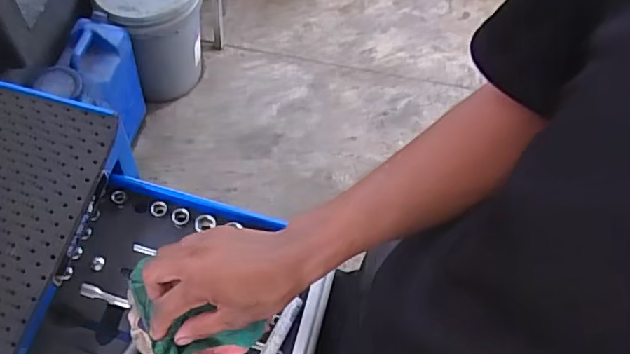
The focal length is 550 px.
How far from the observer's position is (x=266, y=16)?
1.99 metres

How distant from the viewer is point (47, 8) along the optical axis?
126.7 cm

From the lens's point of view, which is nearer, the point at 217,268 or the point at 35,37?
the point at 217,268

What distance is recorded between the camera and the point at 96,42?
1.33m

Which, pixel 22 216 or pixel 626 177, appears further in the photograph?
pixel 22 216

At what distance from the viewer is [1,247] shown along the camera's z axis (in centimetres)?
50.5

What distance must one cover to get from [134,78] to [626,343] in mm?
1443

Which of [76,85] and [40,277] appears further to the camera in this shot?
[76,85]

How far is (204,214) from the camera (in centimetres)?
62.4

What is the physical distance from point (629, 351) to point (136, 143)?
5.076 ft

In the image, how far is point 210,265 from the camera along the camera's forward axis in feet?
1.49

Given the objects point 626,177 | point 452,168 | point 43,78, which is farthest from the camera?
point 43,78

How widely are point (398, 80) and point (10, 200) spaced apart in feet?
5.09

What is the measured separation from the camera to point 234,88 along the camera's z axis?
1815mm

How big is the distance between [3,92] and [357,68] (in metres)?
1.46

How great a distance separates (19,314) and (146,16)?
1078mm

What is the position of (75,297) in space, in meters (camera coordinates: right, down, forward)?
(-0.270, 0.136, 0.574)

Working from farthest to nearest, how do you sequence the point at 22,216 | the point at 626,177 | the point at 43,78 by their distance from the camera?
the point at 43,78 > the point at 22,216 > the point at 626,177

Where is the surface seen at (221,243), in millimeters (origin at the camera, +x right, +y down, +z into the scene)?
(-84, 58, 469)

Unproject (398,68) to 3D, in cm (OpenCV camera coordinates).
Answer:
(26.0, -36.2, 195.0)

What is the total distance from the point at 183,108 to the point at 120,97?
331 mm

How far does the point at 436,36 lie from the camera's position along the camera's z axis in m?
2.06

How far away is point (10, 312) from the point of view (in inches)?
18.88
